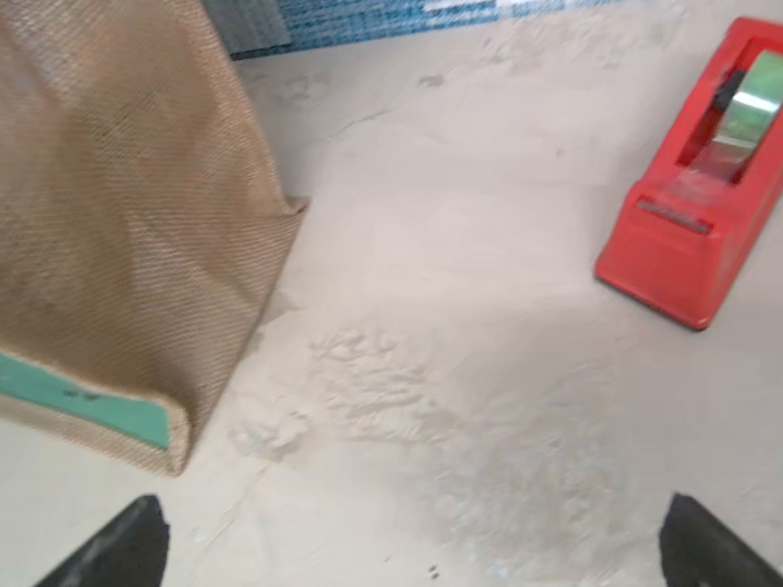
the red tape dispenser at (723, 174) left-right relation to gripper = right
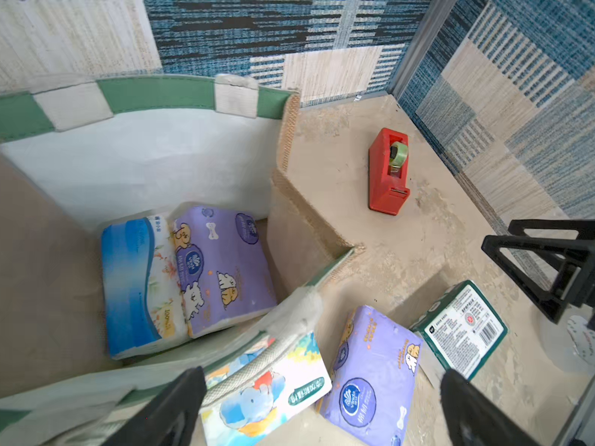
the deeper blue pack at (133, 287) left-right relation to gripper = left
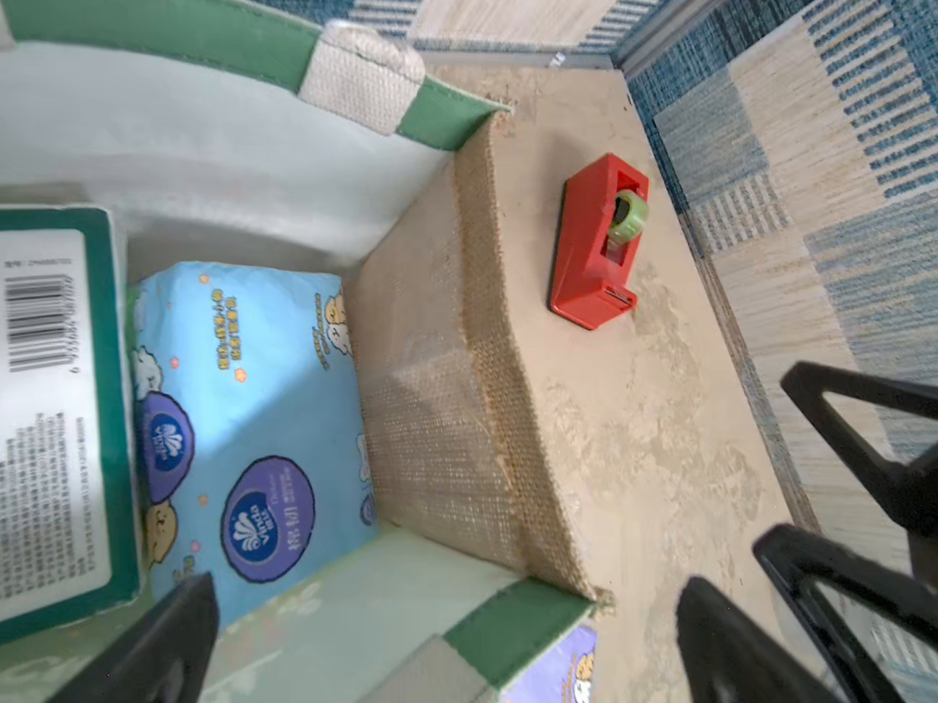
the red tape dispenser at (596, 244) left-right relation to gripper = right
